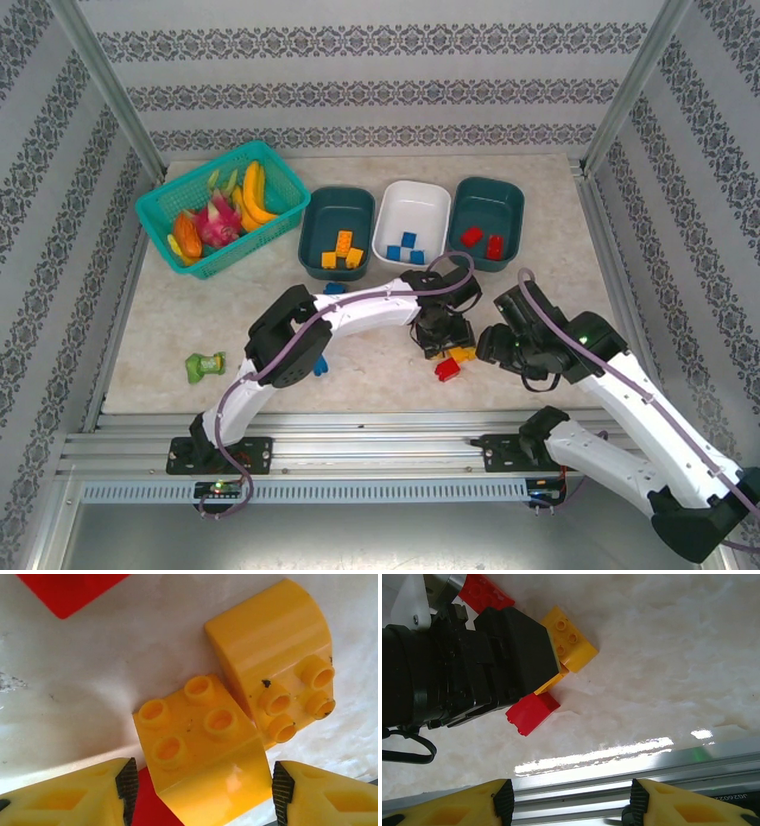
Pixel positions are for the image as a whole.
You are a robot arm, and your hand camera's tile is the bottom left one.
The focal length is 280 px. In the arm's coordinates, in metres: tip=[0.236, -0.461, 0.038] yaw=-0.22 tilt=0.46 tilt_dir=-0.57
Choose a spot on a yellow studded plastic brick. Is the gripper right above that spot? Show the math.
Yellow studded plastic brick: pixel (200, 752)
Spot straight below the gripper: (205, 772)
Gap right in the picture ≈ -0.004 m
Gap up in the picture ≈ 0.019 m
Picture right, in the arm's axes = (cos(yaw), sin(yaw)) = (cos(-0.22), sin(-0.22)) = (0.976, -0.218)
Picture up, in the arm's axes = (-sin(yaw), cos(yaw)) = (0.218, 0.976)
Move = gap right × picture right + gap up × picture up = -0.004 × (0.976, -0.218) + 0.019 × (0.218, 0.976) = (0.000, 0.019) m
Goal = tip + move = (0.236, -0.461) + (0.000, 0.019) = (0.236, -0.442) m
Length of the move = √(0.000² + 0.019²) = 0.019 m
Lined up (within 0.02 m)? 0.019 < 0.02, so yes
